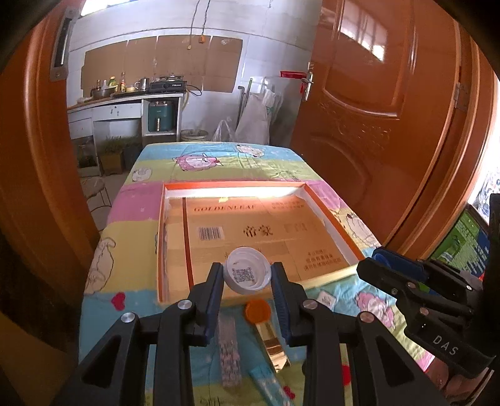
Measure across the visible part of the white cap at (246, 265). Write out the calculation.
Physical size: about 3.2 cm
Edge pixels: (245, 246), (249, 295)
Size in the image = sqrt((249 - 245)^2 + (295 - 246)^2) = 49 px
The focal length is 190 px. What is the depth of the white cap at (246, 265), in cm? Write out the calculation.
Depth = focal length * physical size / size in the image = 190 * 3.2 / 49 = 12.4 cm
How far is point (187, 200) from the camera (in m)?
0.347
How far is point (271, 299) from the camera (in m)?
0.227
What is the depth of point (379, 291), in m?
0.252
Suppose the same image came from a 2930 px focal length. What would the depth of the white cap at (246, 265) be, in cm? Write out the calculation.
Depth = focal length * physical size / size in the image = 2930 * 3.2 / 49 = 191.3 cm
